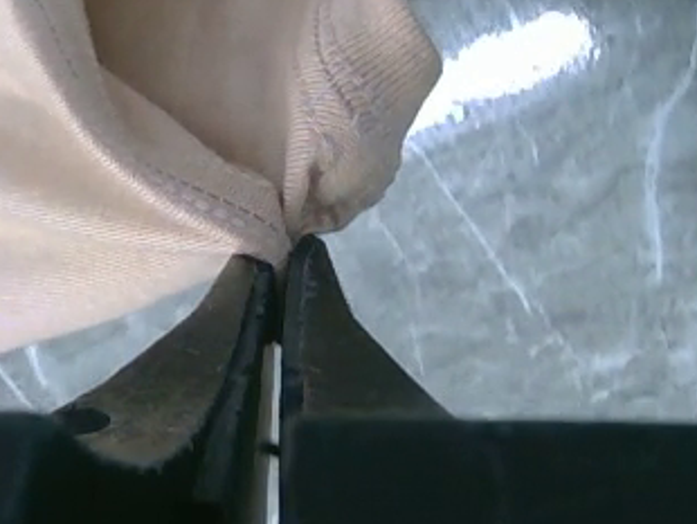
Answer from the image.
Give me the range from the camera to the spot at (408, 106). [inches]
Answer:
Close to 6.2 in.
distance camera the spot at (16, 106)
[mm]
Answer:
Depth: 218 mm.
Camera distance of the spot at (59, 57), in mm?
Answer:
The spot at (59, 57) sits about 194 mm away.
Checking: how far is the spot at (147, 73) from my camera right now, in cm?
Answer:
Somewhere near 21.2 cm.
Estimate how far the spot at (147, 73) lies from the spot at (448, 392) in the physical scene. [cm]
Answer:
It's about 12.5 cm.
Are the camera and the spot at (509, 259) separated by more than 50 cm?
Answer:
Nope.
